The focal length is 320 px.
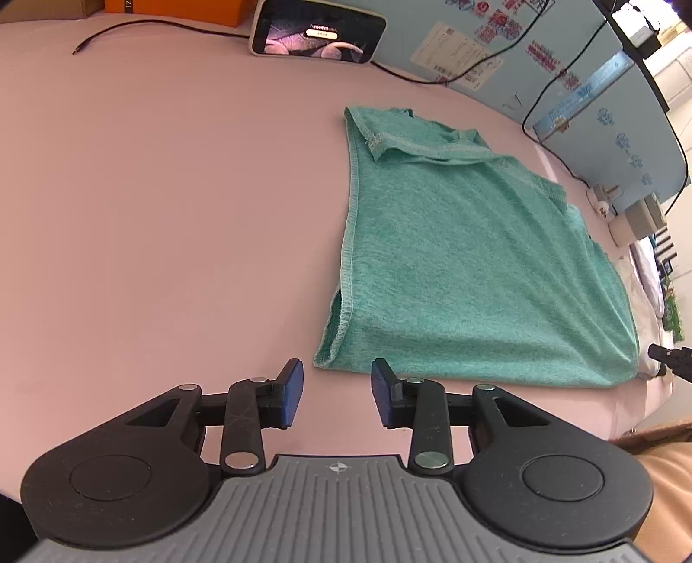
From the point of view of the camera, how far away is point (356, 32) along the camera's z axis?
10.82 inches

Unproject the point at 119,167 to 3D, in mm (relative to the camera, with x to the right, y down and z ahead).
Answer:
(-149, -84, 175)

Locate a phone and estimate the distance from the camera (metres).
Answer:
(318, 34), 0.264 metres

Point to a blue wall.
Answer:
(606, 129)

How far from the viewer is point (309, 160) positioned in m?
0.237

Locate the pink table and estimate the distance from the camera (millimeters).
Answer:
(172, 216), 180 millimeters

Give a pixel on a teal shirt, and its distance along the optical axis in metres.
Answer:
(471, 269), 0.260 metres

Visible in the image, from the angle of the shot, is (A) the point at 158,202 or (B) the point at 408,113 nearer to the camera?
(A) the point at 158,202

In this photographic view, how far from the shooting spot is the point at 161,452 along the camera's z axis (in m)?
0.058

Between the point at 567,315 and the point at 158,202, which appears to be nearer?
the point at 158,202

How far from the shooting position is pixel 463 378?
21.7 centimetres

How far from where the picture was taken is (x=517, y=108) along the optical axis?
420 mm

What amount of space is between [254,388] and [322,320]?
103mm

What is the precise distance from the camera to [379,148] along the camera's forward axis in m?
0.251

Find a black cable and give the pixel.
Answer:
(156, 21)

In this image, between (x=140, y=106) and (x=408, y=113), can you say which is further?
(x=408, y=113)

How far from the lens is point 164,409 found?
0.270 ft

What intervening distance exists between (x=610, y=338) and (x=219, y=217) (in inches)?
18.92

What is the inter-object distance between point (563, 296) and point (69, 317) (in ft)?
1.497

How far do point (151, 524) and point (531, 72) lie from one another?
1.901 feet

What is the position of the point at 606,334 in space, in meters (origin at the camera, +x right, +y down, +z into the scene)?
(0.362, 0.061, 0.317)

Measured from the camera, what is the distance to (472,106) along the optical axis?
394 mm
